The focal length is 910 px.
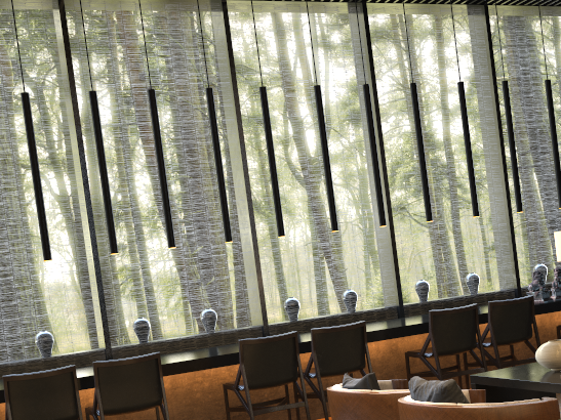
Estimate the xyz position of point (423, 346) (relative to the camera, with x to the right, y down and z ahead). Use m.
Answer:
(1.17, 1.12, 7.34)

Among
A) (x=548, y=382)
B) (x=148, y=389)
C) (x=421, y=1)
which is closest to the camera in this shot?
(x=548, y=382)

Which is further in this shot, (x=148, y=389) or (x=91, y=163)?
(x=91, y=163)

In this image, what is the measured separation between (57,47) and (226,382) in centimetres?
348

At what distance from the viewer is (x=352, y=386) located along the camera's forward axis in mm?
4776

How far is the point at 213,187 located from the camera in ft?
29.0

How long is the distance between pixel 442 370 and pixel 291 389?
1.30 m

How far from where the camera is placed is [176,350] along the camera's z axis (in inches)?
336

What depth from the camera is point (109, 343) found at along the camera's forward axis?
8.27 meters

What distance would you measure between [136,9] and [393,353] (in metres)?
3.95

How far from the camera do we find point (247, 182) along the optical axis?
8897 mm

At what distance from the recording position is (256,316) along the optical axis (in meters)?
8.84

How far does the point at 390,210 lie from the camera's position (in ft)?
30.9

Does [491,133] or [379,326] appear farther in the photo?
[491,133]

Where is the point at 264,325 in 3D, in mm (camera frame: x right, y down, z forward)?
(-160, 1118, 8795)

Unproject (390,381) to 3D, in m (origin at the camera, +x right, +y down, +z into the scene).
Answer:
(0.64, 1.01, 5.25)

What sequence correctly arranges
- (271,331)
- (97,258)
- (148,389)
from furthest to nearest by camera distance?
(271,331)
(97,258)
(148,389)

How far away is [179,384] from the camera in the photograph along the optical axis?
7234 mm

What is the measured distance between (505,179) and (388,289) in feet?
6.19

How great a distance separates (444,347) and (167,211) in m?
2.49

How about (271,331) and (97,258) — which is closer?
(97,258)

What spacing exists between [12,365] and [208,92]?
291 cm

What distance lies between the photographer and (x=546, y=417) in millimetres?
3821
